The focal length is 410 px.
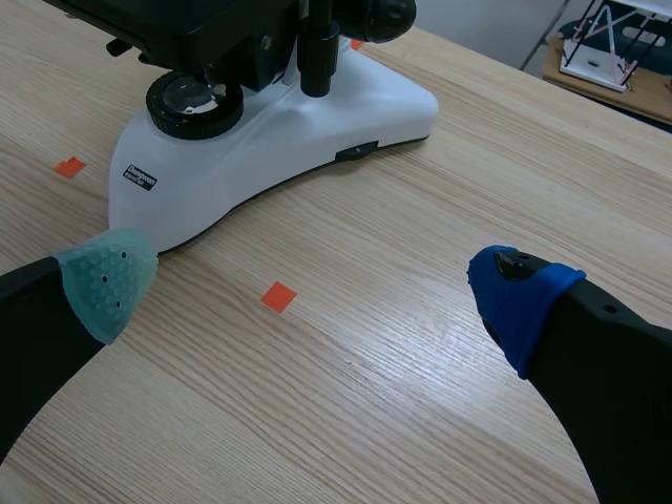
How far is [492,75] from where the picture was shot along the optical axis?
1.570 feet

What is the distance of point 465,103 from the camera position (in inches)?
17.53

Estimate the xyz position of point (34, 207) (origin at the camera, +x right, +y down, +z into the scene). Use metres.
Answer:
(-0.245, -0.034, 0.321)

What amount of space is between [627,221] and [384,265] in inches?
9.67

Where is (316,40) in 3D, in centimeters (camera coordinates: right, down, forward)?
(-1.7, -13.5, 26.3)

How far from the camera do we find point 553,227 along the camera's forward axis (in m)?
0.371

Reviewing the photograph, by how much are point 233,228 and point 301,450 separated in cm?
17.4

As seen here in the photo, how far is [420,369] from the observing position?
11.43 inches

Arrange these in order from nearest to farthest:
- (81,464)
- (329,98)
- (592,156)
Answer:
(81,464), (329,98), (592,156)

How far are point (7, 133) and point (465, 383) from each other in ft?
1.421

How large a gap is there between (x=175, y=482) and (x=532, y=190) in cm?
37.3

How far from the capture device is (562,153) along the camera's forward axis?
1.386 ft

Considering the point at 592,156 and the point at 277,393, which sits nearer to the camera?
the point at 277,393

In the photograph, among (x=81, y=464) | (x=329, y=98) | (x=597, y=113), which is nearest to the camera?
(x=81, y=464)

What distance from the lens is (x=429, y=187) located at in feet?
1.240

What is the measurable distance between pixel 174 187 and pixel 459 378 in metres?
0.237

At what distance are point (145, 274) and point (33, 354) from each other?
0.106 ft

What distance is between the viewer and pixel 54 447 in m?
0.240

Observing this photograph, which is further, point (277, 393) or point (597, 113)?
point (597, 113)

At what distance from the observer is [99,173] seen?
0.345 meters

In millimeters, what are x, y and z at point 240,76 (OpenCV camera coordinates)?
(-70, -119, 280)

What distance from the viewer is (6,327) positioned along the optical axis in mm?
74

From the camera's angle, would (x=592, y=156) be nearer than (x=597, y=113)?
Yes
